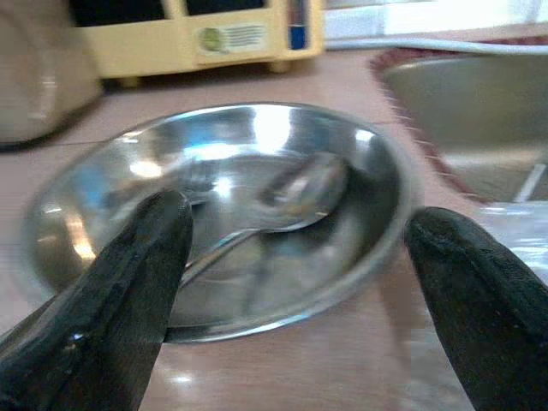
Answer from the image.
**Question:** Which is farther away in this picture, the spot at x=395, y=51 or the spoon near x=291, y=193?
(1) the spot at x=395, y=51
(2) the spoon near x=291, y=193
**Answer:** (1) the spot at x=395, y=51

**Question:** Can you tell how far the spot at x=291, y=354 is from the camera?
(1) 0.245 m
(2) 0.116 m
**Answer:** (2) 0.116 m

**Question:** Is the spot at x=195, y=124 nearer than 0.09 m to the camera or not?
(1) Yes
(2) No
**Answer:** (2) No

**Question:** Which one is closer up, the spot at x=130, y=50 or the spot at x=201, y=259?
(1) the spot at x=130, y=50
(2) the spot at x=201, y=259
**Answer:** (2) the spot at x=201, y=259

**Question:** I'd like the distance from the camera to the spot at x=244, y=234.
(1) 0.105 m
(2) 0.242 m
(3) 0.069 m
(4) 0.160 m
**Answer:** (4) 0.160 m

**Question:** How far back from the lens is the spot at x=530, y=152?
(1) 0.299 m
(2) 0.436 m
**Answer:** (2) 0.436 m

